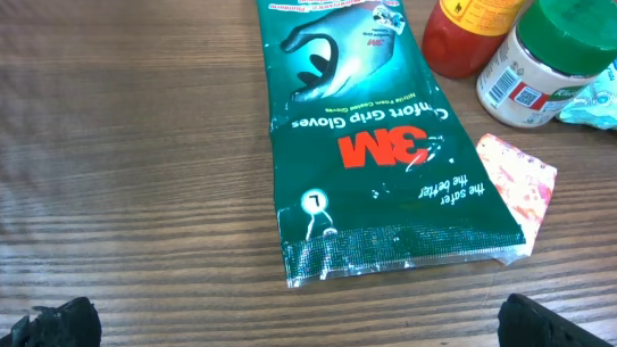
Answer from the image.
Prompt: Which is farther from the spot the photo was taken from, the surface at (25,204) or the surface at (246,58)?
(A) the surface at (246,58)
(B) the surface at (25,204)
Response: (A)

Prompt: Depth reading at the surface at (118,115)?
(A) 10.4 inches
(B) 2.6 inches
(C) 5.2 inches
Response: (A)

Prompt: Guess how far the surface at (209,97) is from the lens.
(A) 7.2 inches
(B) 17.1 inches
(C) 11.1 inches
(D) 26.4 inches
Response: (C)

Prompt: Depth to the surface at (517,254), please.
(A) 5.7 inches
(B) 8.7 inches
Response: (B)

